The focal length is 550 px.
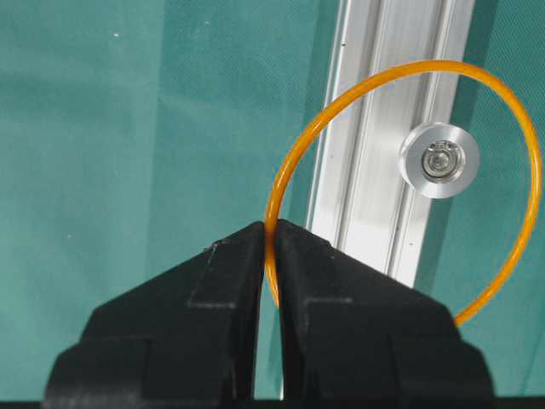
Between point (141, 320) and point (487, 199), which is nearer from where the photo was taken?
point (141, 320)

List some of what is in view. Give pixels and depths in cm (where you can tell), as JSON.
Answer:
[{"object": "shaft", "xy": [438, 161], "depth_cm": 23.2}, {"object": "rubber", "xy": [289, 170]}]

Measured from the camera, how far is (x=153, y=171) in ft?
0.97

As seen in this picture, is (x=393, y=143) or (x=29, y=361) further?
(x=29, y=361)

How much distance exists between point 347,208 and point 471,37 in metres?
0.11

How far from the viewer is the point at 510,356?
1.120 ft

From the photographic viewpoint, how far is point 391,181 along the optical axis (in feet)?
0.89

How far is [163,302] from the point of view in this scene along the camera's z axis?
0.09m

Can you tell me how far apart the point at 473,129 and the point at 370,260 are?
0.293 feet

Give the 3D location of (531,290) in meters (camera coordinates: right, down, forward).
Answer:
(0.155, 0.046, 0.326)

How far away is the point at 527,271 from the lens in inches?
12.64

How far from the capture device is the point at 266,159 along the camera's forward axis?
296 mm

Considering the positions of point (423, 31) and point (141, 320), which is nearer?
point (141, 320)

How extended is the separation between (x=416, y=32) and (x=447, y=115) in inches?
1.62

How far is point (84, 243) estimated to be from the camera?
307 millimetres

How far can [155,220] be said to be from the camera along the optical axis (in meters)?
0.30

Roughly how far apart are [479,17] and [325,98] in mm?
86

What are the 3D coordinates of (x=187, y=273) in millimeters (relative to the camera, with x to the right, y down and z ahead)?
(-15, 11, 101)
